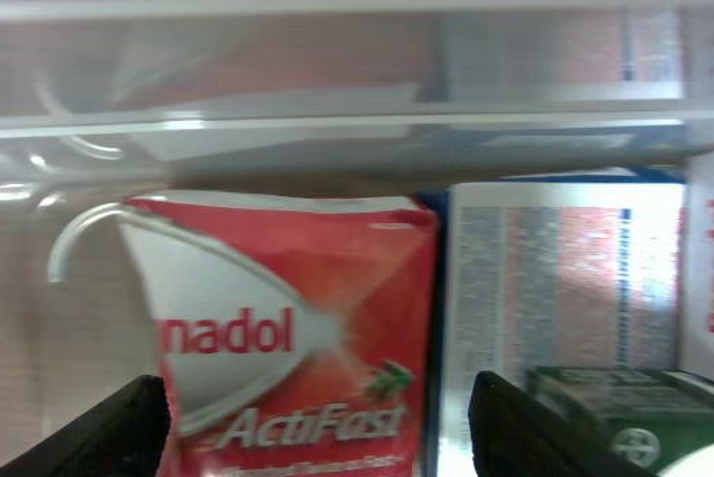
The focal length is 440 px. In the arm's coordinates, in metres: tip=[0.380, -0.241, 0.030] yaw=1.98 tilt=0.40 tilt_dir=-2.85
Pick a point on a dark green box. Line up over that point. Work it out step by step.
Dark green box: at (627, 402)
Spot straight below the gripper: (303, 396)
Gap right in the picture ≈ 0.063 m
Gap up in the picture ≈ 0.004 m
Picture right, in the arm's axes = (cos(yaw), sin(yaw)) = (cos(1.98), sin(1.98)) = (-0.398, 0.917)
Picture up, in the arm's axes = (-sin(yaw), cos(yaw)) = (-0.917, -0.398)
Move = gap right × picture right + gap up × picture up = 0.063 × (-0.398, 0.917) + 0.004 × (-0.917, -0.398) = (-0.029, 0.056) m
New position = tip + move = (0.380, -0.241) + (-0.029, 0.056) = (0.351, -0.185) m
Length of the move = √((-0.029)² + 0.056²) = 0.063 m
Already lined up (within 0.02 m)? 0.063 ≥ 0.02, so no
